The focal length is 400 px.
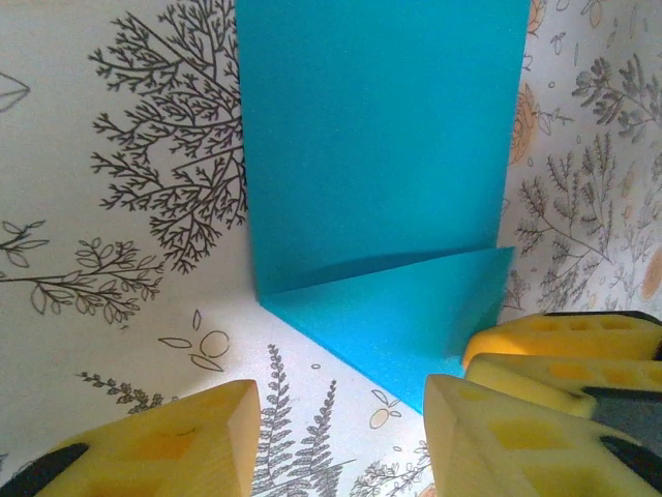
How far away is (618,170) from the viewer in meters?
0.208

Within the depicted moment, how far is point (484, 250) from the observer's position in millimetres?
150

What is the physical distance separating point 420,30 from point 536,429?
0.101 m

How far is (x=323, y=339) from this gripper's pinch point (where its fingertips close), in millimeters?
26

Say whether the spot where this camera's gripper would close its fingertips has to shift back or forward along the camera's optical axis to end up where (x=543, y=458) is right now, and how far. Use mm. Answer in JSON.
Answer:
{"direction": "back", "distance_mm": 35}

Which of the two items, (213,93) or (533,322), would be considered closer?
(213,93)

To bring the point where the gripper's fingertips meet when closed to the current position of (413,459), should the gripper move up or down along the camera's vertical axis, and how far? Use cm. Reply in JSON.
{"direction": "down", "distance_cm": 5.1}

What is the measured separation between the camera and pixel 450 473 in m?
0.075

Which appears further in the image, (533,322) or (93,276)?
(533,322)

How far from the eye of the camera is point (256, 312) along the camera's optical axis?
0.104 meters

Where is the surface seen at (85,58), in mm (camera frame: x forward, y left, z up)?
(71, 44, 34)

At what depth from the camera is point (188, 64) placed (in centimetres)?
8.0

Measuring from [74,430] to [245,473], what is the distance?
38 mm

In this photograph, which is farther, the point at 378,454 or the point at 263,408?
the point at 378,454

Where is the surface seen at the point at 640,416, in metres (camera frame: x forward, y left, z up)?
(0.098, -0.075, -0.041)

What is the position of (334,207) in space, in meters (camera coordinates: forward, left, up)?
(0.109, 0.000, 0.011)

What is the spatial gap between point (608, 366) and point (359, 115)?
0.102 metres

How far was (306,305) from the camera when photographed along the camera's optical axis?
111mm

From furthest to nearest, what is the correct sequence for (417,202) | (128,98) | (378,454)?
(378,454) > (417,202) > (128,98)

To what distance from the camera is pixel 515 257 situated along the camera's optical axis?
169mm

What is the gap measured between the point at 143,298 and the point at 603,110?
8.07 inches

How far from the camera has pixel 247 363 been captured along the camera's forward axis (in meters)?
0.106

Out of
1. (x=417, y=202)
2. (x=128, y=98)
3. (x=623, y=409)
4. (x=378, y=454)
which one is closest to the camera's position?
(x=128, y=98)

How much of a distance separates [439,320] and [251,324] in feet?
0.228

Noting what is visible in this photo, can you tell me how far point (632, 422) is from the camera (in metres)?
0.098

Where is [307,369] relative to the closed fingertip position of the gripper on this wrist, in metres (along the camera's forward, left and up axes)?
(0.025, 0.010, -0.001)

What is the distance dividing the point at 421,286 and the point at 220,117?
8.2 cm
